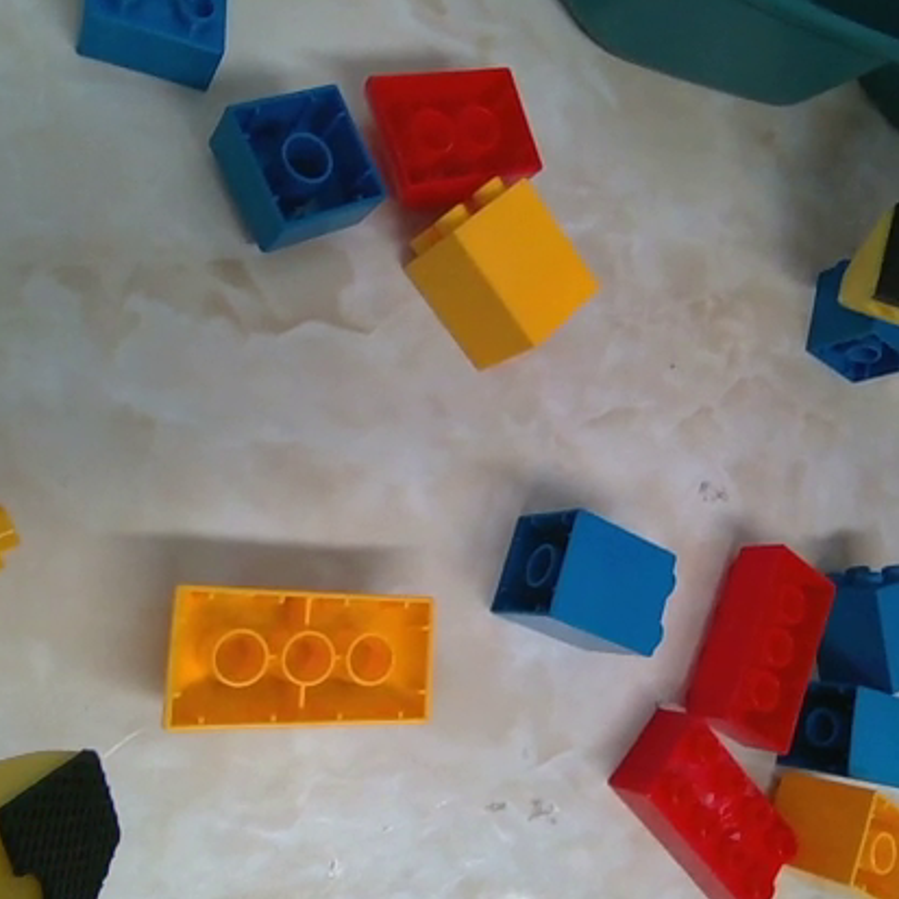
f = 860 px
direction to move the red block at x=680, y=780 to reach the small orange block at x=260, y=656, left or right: left
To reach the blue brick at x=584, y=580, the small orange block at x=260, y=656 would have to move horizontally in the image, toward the right.
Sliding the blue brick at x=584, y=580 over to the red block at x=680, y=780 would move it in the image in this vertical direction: down.
